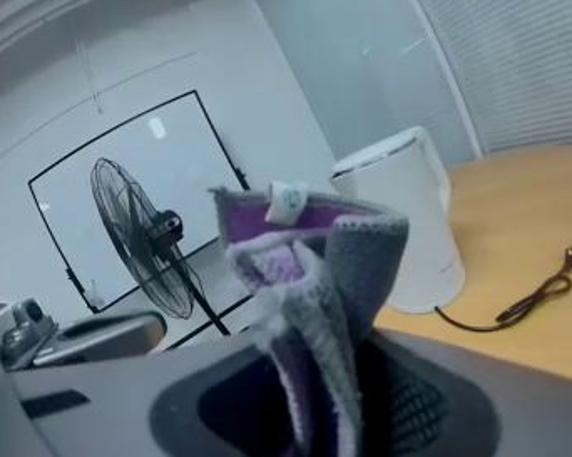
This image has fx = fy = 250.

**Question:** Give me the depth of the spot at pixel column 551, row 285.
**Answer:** 23.0 cm.

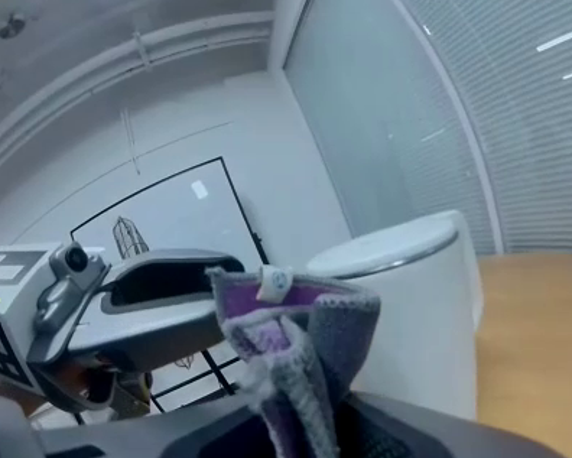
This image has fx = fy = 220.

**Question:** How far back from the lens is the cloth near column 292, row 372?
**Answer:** 5.6 cm.

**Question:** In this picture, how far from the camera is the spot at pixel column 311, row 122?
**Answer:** 166.5 cm.

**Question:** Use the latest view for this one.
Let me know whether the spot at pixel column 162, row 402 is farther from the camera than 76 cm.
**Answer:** Yes.

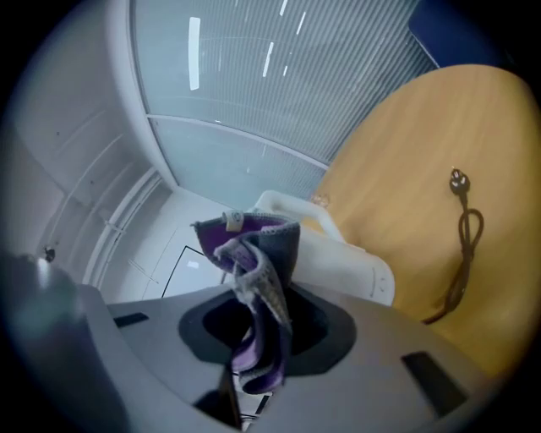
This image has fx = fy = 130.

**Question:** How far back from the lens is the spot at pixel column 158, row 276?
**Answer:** 135.3 cm.

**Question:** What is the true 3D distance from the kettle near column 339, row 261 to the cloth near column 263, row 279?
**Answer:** 12.5 cm.

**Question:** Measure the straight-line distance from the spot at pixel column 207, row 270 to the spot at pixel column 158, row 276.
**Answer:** 90.3 cm.

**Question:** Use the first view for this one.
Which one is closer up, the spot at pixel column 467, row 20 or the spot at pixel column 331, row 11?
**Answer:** The spot at pixel column 467, row 20.

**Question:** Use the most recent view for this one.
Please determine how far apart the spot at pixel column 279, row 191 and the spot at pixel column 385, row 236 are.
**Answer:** 97.4 cm.

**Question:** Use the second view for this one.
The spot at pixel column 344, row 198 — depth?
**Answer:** 158.6 cm.

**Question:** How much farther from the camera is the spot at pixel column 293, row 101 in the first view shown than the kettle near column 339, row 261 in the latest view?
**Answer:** 163.4 cm.

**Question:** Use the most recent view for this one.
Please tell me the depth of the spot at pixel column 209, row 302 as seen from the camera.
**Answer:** 6.1 cm.

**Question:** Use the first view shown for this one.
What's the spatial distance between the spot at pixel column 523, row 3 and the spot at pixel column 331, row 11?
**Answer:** 94.6 cm.

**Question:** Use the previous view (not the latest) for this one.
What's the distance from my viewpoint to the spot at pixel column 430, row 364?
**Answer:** 11.2 cm.

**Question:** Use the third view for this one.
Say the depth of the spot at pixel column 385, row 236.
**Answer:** 20.7 cm.

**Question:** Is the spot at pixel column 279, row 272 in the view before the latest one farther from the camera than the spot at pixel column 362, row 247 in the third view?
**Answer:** No.

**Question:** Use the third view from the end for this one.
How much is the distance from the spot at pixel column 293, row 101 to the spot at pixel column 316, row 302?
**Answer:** 197.6 cm.

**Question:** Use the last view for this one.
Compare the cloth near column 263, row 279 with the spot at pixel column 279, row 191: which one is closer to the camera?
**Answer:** The cloth near column 263, row 279.

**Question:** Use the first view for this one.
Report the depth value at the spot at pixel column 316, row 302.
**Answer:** 6.8 cm.

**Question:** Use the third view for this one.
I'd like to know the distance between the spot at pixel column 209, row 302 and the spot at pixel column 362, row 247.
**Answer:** 31.9 cm.

